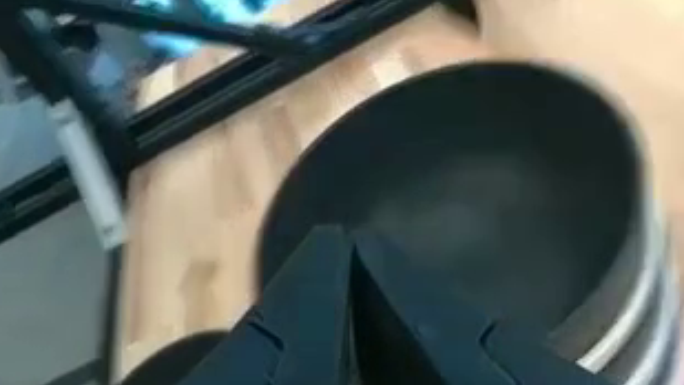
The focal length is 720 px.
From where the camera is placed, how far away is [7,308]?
2.388 m

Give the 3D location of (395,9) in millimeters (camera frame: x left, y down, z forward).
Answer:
(-52, -180, 703)

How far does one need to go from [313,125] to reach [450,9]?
38.9cm

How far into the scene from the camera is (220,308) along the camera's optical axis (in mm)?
548

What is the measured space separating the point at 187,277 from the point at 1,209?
0.341 meters

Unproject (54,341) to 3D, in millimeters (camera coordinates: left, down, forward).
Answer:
(867, 448, 2152)

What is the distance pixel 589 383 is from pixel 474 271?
24.5 centimetres

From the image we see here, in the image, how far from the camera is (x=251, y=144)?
0.684 meters

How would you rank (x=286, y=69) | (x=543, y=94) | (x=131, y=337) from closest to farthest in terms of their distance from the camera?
(x=543, y=94) → (x=131, y=337) → (x=286, y=69)

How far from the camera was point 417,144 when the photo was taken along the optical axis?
1.063ft

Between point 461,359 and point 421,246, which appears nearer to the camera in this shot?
point 461,359

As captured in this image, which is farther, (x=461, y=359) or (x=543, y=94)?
(x=543, y=94)

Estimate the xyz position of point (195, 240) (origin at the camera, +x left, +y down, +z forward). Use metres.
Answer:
(0.126, 0.040, 0.618)

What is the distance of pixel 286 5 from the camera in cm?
83.9

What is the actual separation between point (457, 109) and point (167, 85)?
592 mm

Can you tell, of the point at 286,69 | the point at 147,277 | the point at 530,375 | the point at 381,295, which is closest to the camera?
the point at 530,375

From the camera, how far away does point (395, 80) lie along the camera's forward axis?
25.46 inches

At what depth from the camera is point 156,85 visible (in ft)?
2.810

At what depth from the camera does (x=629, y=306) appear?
0.242 m

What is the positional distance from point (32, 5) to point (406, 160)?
467 mm

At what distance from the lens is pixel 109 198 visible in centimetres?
68.4

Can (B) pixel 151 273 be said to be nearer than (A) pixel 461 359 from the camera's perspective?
No

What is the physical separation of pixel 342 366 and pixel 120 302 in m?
0.578
